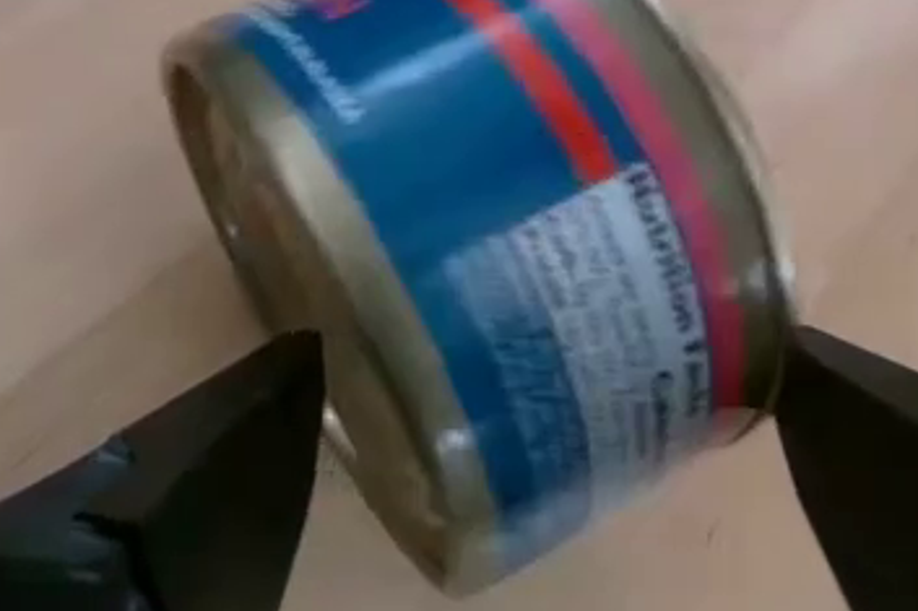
**Question:** As seen in the frame, on which horizontal side of the red-and-blue label seen at (453,71) are the fingertips?
**Answer:** Right

**Question:** Do the gripper's fingertips sit more than 3 in away from the tin seen at (466,139), measured in a straight line? True or false?
**Answer:** False

